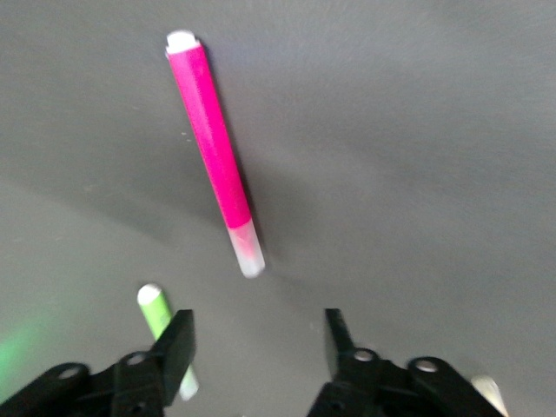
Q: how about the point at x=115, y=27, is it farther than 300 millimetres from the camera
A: no
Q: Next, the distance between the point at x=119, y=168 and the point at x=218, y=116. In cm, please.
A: 7.8 centimetres
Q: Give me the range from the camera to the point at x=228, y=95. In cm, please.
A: 16.0 centimetres
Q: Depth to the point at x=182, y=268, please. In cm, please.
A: 23.3 centimetres
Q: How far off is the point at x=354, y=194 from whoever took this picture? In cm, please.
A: 17.5 centimetres
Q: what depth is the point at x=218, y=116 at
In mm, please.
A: 160 millimetres
